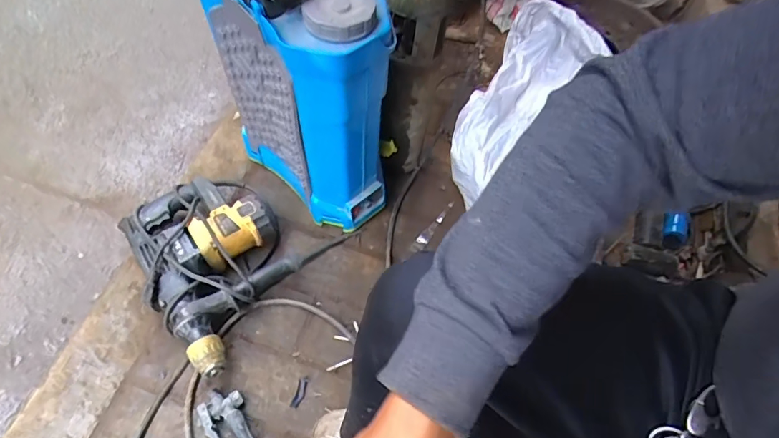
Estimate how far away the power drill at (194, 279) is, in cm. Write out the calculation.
Endpoints: (119, 222), (224, 366)
Real size ≈ 33.4 cm
Apparent size = sqrt((224 - 119)^2 + (366 - 222)^2) = 178 px
Focal length ≈ 460 px
Depth = focal length * real size / apparent size = 460 * 33.4 / 178 = 86.3 cm
